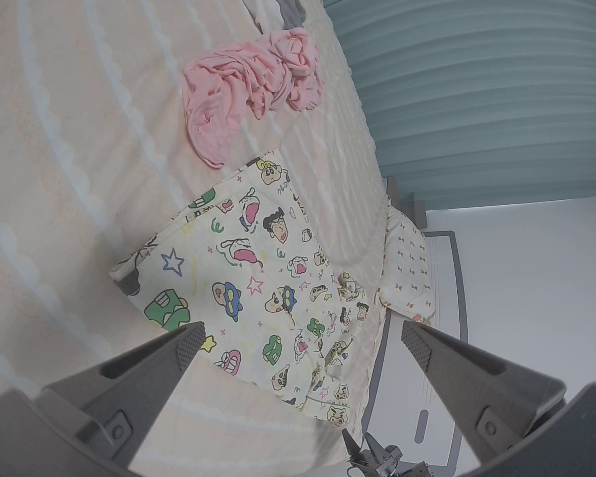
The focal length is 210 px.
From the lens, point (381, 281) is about 95.7 cm away.
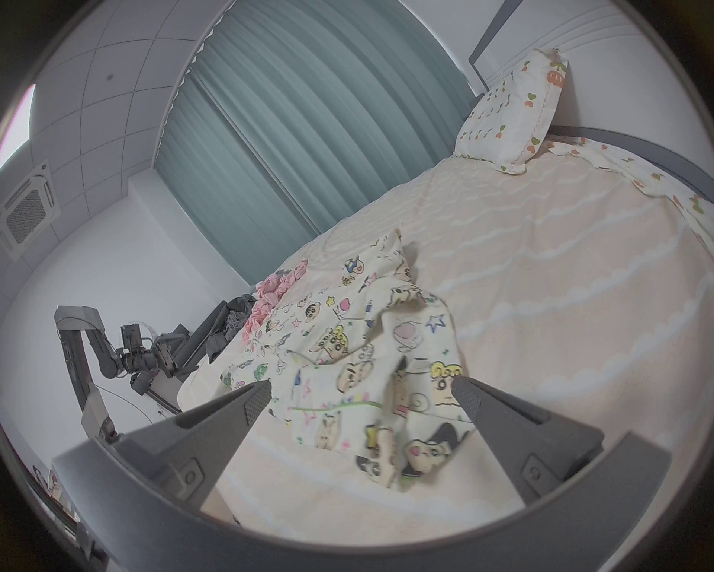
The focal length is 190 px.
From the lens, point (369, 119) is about 109.4 cm away.
